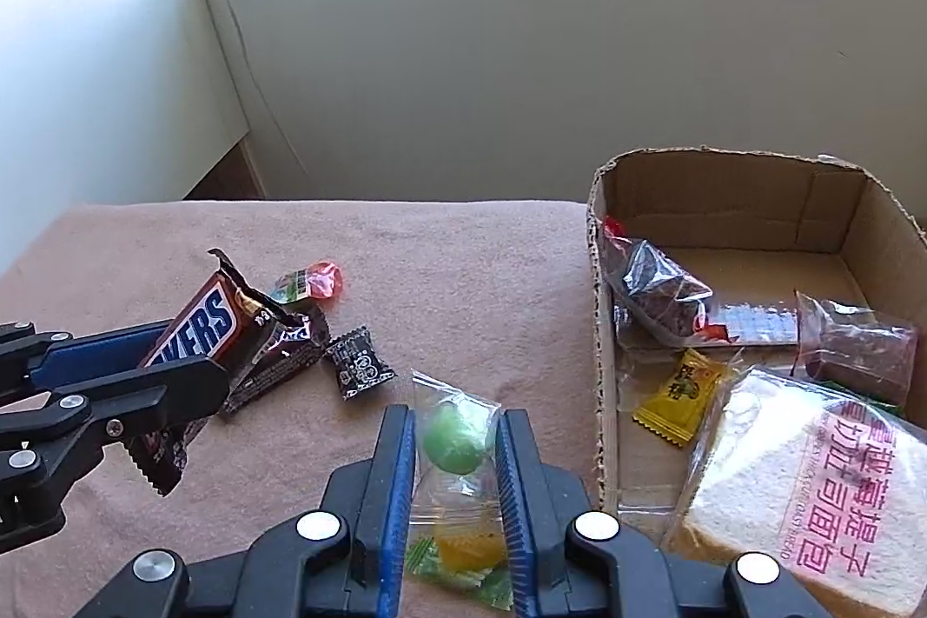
> Camera distance of the box seen at (751, 223)?
27.6 centimeters
> need width of the green ball candy seen at (453, 439)
1.5 centimeters
> please estimate depth for the green ball candy seen at (453, 439)
11.1 centimeters
